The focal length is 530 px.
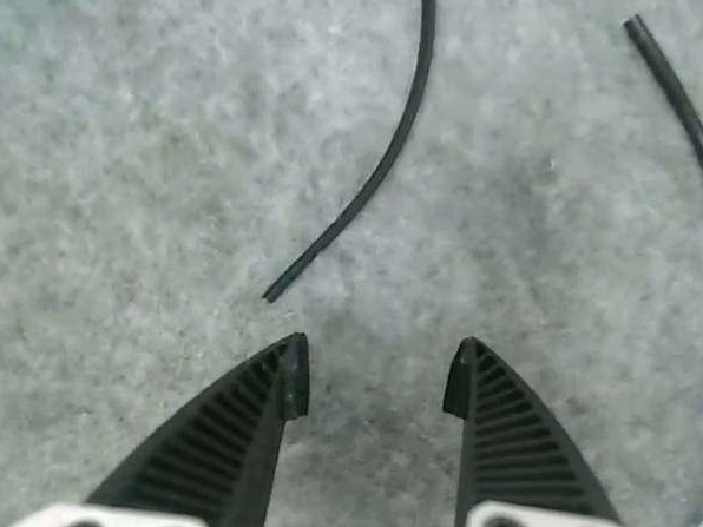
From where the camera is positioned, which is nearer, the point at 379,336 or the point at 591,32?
the point at 379,336

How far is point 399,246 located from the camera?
0.151m

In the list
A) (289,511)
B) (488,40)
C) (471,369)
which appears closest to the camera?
(471,369)

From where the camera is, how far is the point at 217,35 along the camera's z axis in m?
0.141

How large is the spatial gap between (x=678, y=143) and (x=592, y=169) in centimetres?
3.6

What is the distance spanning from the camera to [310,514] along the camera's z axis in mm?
141

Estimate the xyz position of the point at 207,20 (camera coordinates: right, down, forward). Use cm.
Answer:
(-3.8, -6.4, 14.1)

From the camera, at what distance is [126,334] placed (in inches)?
5.24

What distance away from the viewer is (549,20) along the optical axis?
16.7 cm

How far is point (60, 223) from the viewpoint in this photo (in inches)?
5.14

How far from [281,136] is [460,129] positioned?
0.175ft

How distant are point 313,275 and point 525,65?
93mm

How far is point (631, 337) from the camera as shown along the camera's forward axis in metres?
0.169

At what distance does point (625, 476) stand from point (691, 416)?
1.23 inches

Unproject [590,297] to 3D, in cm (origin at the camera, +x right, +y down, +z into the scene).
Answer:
(7.5, 1.1, 16.6)

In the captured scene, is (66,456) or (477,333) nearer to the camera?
(66,456)

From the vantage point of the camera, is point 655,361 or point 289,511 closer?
point 289,511

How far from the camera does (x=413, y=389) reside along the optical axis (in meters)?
0.151

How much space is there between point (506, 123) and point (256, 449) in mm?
120

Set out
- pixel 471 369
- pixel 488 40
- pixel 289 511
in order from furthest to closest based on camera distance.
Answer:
pixel 488 40 → pixel 289 511 → pixel 471 369

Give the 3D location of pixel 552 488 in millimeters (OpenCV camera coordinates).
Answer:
(32, 35, 83)

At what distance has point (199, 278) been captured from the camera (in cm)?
13.8

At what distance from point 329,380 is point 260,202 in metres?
0.052
